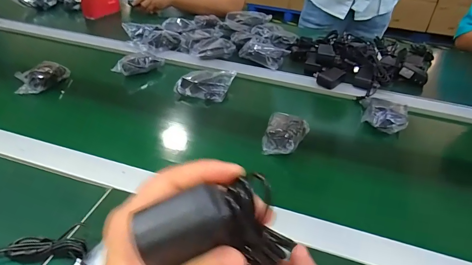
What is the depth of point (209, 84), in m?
0.753
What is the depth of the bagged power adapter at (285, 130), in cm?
60.8
